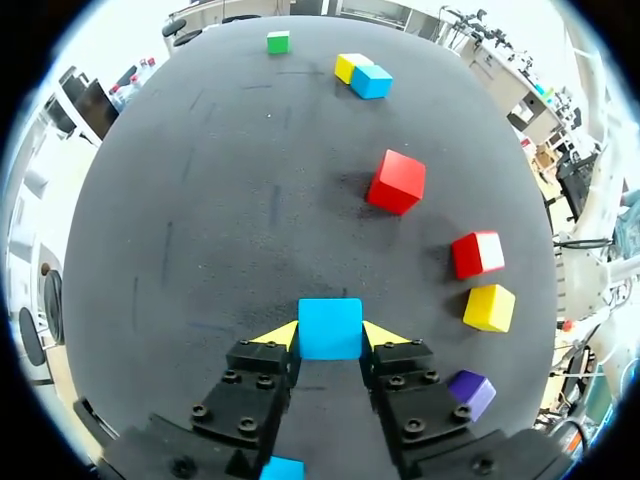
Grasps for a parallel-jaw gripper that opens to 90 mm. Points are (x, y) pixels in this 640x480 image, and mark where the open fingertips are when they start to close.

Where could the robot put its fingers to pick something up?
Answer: [[458, 228], [469, 287]]

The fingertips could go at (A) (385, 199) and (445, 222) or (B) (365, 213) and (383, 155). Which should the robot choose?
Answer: B

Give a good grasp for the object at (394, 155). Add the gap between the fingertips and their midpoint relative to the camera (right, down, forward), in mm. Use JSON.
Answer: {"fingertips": [[358, 175], [422, 201]], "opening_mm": 54, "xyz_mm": [46, -42, 148]}

